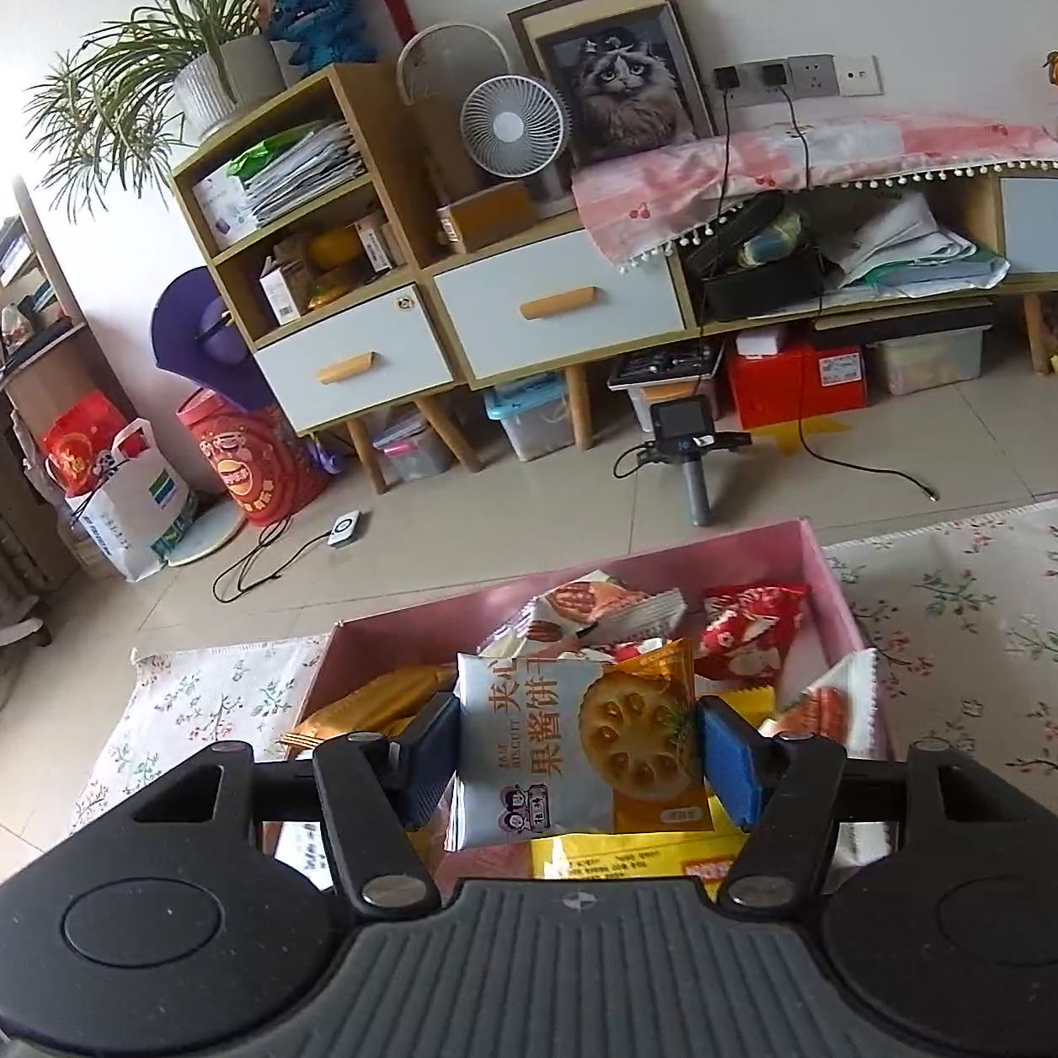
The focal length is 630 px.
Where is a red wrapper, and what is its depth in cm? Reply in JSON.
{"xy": [749, 629], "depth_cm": 24.7}
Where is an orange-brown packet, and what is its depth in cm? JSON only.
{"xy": [376, 705], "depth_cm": 27.2}
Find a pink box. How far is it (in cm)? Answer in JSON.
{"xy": [743, 558], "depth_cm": 28.8}
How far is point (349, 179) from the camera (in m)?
0.81
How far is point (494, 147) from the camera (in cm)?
86.9
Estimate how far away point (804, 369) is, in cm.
94.2
